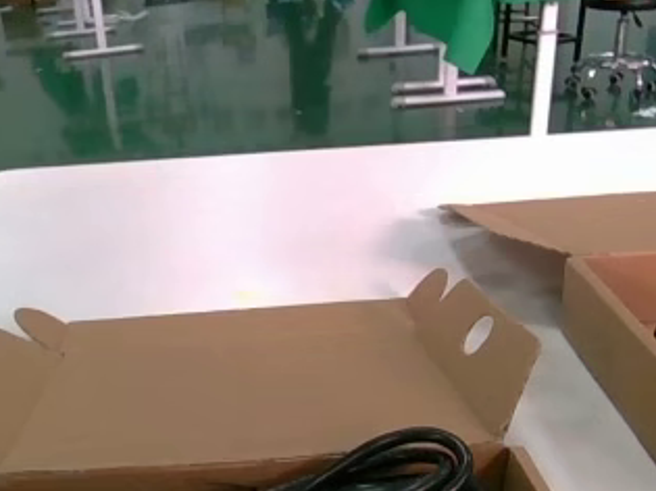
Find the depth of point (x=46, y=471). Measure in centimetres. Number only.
34.7
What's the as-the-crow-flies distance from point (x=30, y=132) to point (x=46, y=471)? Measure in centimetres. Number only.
364.5
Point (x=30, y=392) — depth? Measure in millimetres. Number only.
428
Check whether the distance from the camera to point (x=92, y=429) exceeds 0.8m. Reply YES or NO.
NO.
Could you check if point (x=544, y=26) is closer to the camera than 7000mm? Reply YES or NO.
YES.
